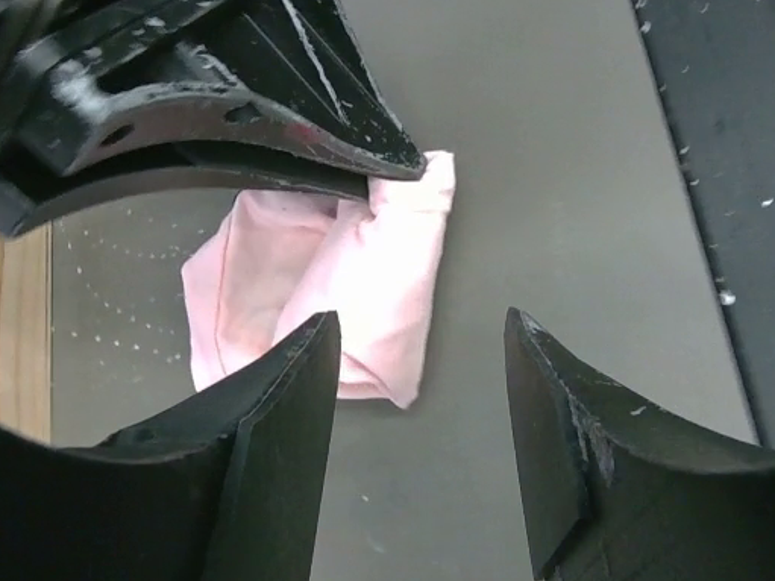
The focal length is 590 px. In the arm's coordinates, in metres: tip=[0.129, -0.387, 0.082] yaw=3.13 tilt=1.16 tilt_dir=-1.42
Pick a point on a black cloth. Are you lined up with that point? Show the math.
Black cloth: at (766, 18)
Where the gripper would land if it went straight down: (491, 351)
Offset right in the image ~ 0.102 m
Offset up in the image ~ 0.108 m
Image right, in the arm's axes = (cos(yaw), sin(yaw)) = (cos(3.13), sin(3.13)) = (-1.000, 0.012)
Image up, in the arm's axes = (-sin(yaw), cos(yaw)) = (-0.012, -1.000)
Move = offset right * image right + offset up * image up = 0.102 * (-1.000, 0.012) + 0.108 * (-0.012, -1.000) = (-0.103, -0.107) m
New position = tip + move = (0.129, -0.387) + (-0.103, -0.107) = (0.026, -0.494) m
Length of the move = sqrt((-0.103)**2 + (-0.107)**2) = 0.149 m
Lined up (within 0.02 m)? 0.149 >= 0.02, so no
